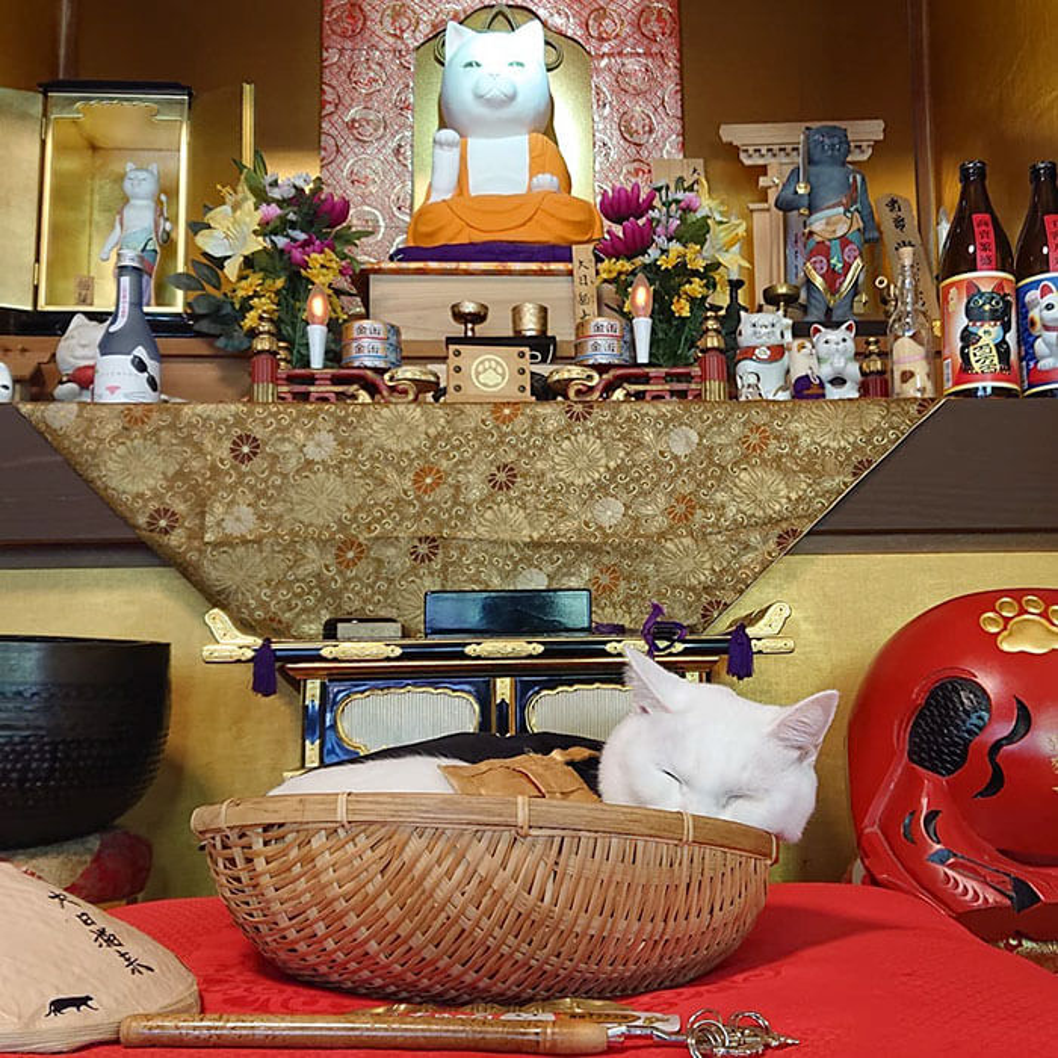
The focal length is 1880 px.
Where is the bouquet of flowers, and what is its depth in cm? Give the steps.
Pixel: (269, 259)
Edges: (218, 345), (319, 179)
Apparent size = sqrt((319 - 218)**2 + (345 - 179)**2) = 194 px
Physical size ~ 21.3 cm
Depth = focal length * physical size / apparent size = 1880 * 21.3 / 194 = 206.4 cm
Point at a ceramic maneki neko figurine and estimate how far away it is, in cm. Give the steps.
Pixel: (498, 159)
Edges: (491, 32), (501, 259)
Apparent size = sqrt((501 - 491)**2 + (259 - 32)**2) = 227 px
Physical size ~ 30.3 cm
Depth = focal length * physical size / apparent size = 1880 * 30.3 / 227 = 250.9 cm
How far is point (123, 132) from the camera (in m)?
2.49
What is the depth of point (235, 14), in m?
2.87
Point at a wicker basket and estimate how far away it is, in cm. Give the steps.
Pixel: (482, 894)
Edges: (215, 880), (759, 903)
Apparent size = sqrt((759 - 215)**2 + (903 - 880)**2) = 544 px
Physical size ~ 33.3 cm
Depth = focal length * physical size / apparent size = 1880 * 33.3 / 544 = 115.1 cm
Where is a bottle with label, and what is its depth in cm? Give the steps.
Pixel: (977, 298)
Edges: (971, 162), (983, 395)
Apparent size = sqrt((983 - 971)**2 + (395 - 162)**2) = 233 px
Physical size ~ 23.1 cm
Depth = focal length * physical size / apparent size = 1880 * 23.1 / 233 = 186.4 cm
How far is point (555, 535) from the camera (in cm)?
178.1
